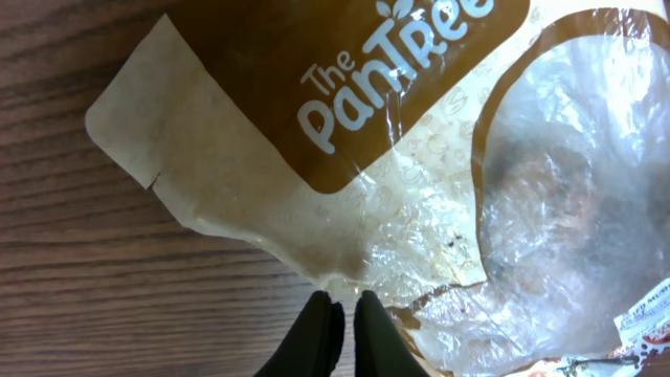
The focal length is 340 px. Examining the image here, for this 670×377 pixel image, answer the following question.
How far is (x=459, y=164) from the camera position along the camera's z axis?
0.378 ft

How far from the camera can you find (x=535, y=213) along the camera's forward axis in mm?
121

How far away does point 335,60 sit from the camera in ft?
0.333

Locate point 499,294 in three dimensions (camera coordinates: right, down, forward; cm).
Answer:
(6.3, 4.0, 13.0)

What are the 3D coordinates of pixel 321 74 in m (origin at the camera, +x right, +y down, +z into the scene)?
(-0.004, -0.035, 0.103)

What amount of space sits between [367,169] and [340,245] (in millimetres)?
29

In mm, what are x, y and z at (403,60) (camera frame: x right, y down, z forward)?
(20, -39, 102)

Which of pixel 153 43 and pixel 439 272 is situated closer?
pixel 153 43

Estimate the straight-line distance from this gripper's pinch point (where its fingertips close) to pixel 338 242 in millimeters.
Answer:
30

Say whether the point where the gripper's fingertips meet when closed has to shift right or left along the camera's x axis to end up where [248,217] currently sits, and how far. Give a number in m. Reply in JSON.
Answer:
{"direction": "left", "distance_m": 0.030}

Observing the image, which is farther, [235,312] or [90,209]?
[235,312]

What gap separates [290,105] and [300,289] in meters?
0.076

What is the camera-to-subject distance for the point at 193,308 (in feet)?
0.460

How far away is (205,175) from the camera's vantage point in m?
0.115

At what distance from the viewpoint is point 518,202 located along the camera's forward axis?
0.120m

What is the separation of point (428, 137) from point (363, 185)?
0.027 metres

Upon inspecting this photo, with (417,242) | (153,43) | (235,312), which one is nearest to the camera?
(153,43)

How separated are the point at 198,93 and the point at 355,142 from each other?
2.02 inches

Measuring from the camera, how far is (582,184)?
11.9cm

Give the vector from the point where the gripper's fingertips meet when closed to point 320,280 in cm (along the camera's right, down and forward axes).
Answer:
(-0.5, 0.0, 3.2)

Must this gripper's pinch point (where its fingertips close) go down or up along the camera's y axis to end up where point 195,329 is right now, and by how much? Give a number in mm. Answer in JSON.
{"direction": "down", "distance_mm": 26}

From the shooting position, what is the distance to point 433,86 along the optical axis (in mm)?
106

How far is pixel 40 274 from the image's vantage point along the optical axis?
127 millimetres

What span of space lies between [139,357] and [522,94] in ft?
0.607

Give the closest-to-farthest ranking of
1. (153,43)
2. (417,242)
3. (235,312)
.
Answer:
1. (153,43)
2. (417,242)
3. (235,312)

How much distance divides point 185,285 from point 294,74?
9.3 cm

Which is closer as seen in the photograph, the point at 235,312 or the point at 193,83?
the point at 193,83
